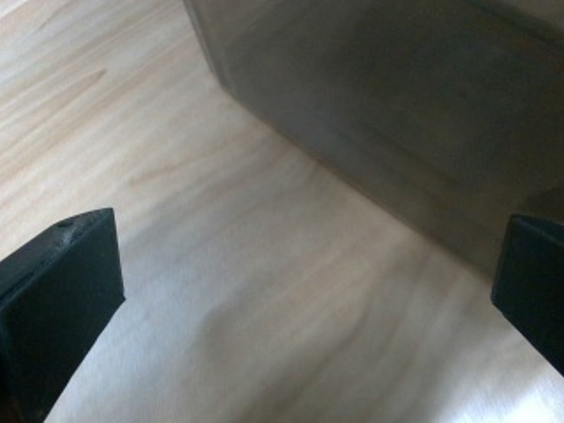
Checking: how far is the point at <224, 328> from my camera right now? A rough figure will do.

13 centimeters

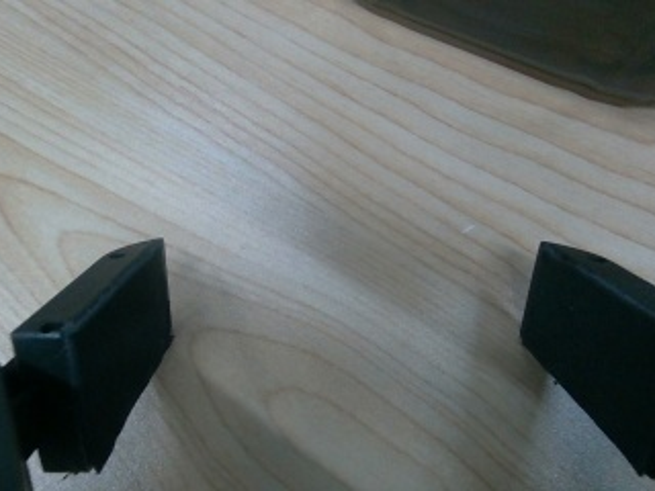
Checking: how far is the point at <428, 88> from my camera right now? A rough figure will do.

14 centimeters

